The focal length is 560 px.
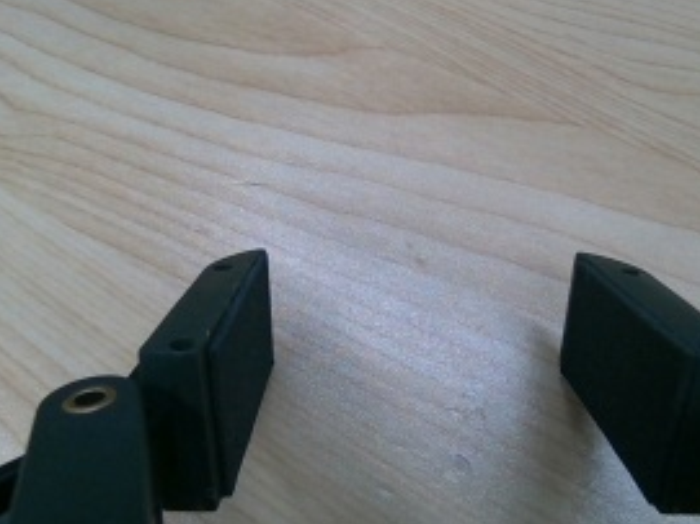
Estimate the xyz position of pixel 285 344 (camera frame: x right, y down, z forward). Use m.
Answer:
(-0.013, 0.016, 0.111)

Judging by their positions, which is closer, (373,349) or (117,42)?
(373,349)

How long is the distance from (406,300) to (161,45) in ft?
0.33

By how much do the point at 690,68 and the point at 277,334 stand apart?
0.13 metres

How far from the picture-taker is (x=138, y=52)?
6.11 inches

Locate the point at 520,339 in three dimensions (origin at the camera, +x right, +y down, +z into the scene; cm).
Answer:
(3.4, 1.5, 11.0)

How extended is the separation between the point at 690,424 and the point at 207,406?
0.194 ft

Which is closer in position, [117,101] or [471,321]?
[471,321]

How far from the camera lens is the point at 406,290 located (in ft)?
0.38

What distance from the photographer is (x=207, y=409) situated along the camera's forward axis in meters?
0.07

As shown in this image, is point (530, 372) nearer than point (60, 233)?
Yes

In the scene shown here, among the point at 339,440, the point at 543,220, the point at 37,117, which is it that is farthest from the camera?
the point at 37,117

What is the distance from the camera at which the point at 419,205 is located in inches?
4.97

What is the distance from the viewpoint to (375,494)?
96 mm

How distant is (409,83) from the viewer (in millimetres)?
146

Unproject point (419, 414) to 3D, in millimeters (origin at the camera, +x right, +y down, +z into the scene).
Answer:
(13, 28, 103)

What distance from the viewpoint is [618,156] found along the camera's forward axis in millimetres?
132

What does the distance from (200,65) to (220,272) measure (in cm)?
8.6

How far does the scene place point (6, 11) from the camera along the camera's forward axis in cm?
16.5

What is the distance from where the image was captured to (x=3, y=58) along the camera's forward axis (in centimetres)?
15.5

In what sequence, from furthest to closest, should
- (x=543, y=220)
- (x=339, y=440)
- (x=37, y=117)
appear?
1. (x=37, y=117)
2. (x=543, y=220)
3. (x=339, y=440)

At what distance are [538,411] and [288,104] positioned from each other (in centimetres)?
9.4

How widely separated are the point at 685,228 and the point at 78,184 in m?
0.14
